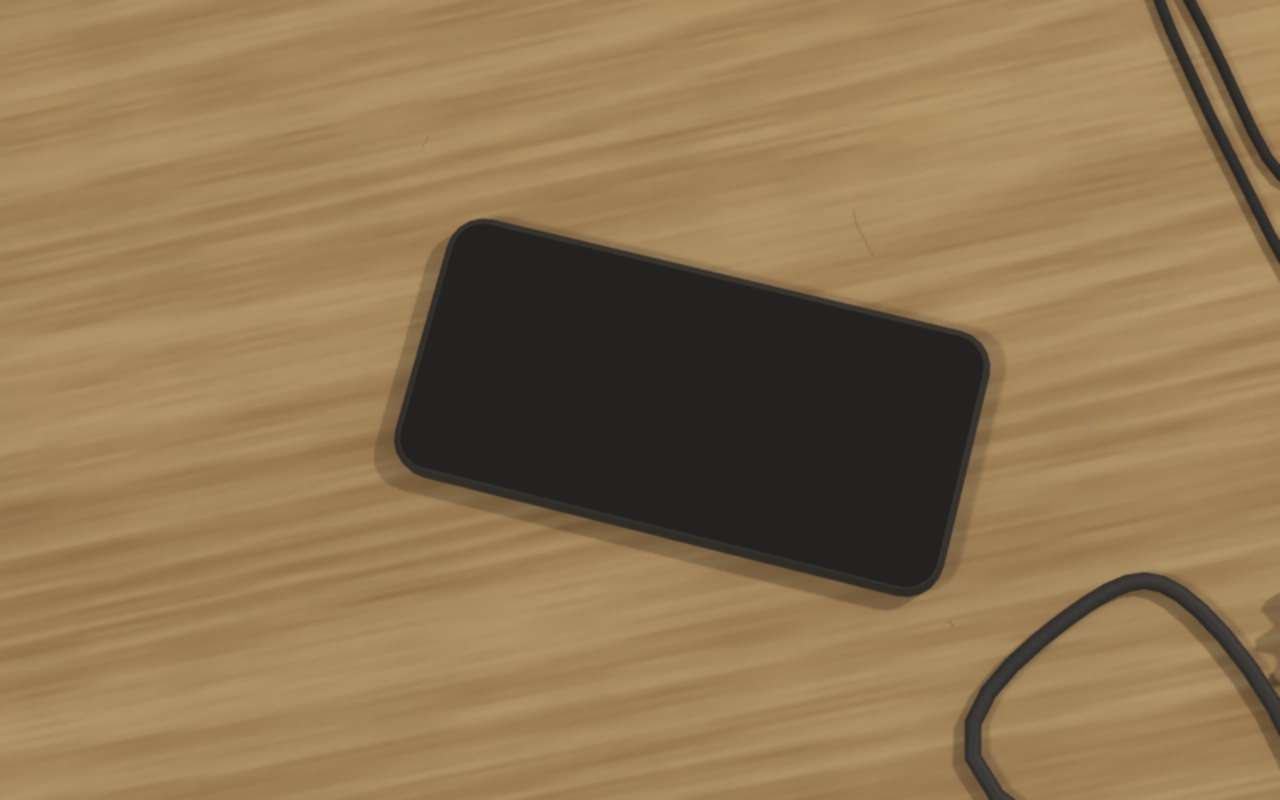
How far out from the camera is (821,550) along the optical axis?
0.655 metres

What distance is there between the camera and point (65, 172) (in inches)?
27.49

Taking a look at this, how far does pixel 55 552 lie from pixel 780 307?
0.216 metres

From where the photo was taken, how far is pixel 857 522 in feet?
2.152

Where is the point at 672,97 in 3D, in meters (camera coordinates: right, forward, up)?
(0.009, 0.691, 0.087)

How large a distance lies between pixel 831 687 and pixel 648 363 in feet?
0.337

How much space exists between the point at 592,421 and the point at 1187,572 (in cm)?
16.8

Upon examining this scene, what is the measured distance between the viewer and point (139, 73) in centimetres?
70.3

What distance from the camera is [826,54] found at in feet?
2.265

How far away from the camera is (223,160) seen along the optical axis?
2.283 ft

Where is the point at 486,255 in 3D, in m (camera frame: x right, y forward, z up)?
(-0.043, 0.677, 0.041)

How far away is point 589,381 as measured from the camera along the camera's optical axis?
0.668 meters

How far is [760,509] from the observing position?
658 millimetres

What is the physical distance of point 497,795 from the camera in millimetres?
656

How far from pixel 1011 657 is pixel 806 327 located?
0.107 metres

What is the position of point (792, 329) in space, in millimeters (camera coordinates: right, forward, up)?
(42, 667, 20)

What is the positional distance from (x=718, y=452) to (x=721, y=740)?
79 mm

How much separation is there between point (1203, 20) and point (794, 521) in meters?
0.186
